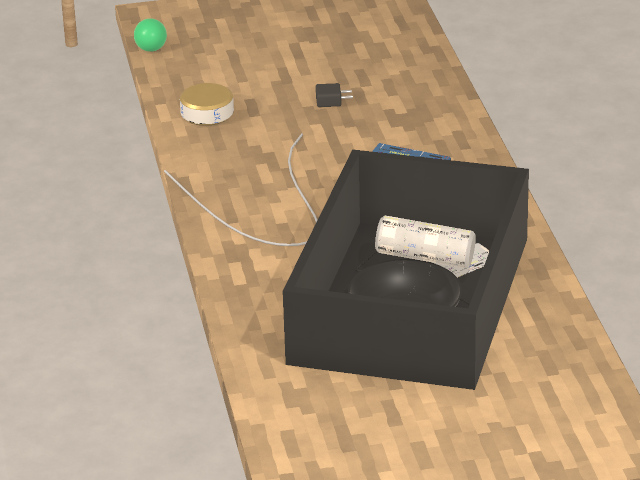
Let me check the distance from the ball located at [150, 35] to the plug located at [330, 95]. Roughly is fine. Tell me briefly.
About 0.4 meters.
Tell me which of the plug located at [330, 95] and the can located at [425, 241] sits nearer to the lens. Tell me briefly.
The can, by the look of it.
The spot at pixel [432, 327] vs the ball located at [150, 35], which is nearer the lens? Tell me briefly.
the spot at pixel [432, 327]
